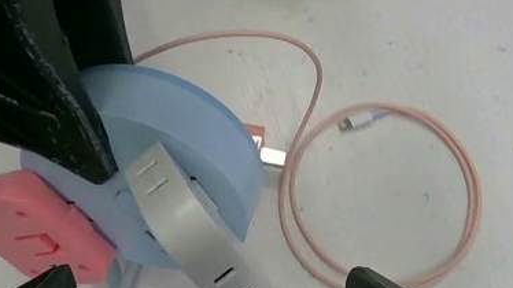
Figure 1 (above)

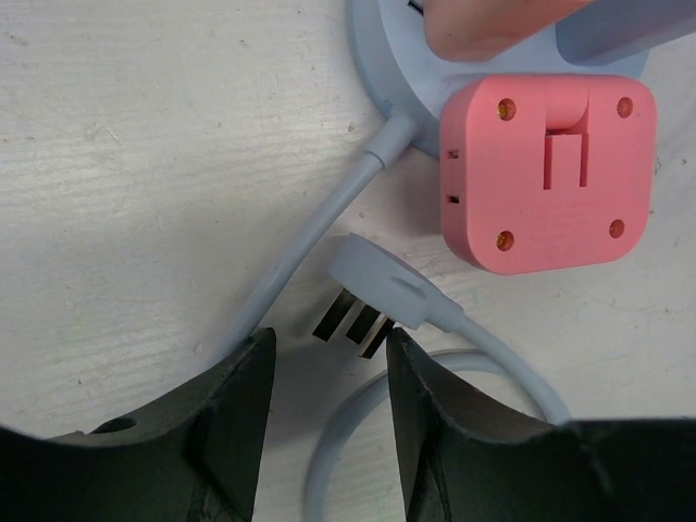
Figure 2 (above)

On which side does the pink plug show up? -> Right
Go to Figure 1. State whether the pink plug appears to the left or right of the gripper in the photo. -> Left
